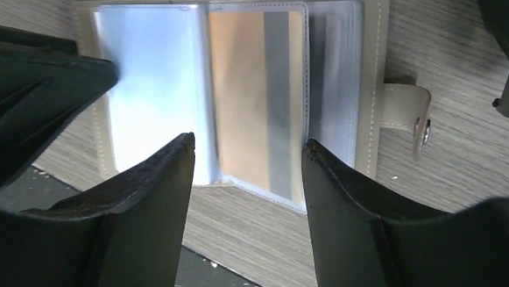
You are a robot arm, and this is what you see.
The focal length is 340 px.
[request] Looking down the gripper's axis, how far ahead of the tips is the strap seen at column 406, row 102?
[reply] 1.7 cm
